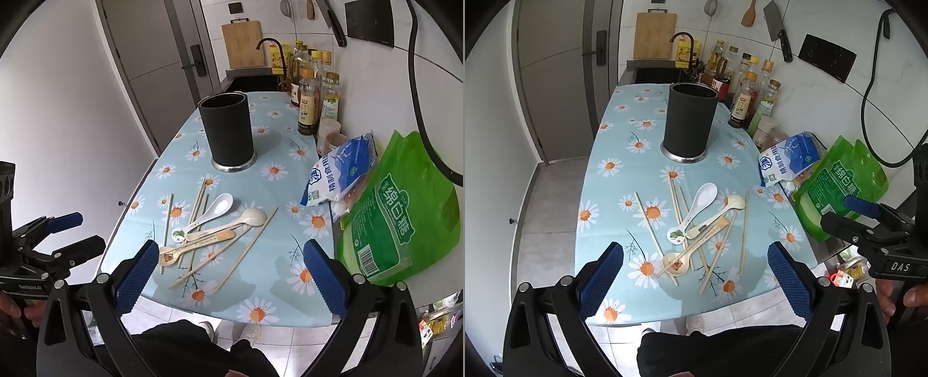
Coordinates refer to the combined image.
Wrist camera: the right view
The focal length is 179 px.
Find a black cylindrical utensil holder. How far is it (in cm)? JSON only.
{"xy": [689, 122], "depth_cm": 34.2}
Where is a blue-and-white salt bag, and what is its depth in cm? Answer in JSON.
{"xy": [789, 162], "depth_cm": 40.4}
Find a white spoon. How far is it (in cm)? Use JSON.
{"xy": [696, 208], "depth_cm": 34.0}
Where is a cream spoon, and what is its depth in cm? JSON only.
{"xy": [719, 213], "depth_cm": 34.2}
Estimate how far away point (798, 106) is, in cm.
40.0
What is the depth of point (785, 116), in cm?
45.8
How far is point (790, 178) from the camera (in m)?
0.400
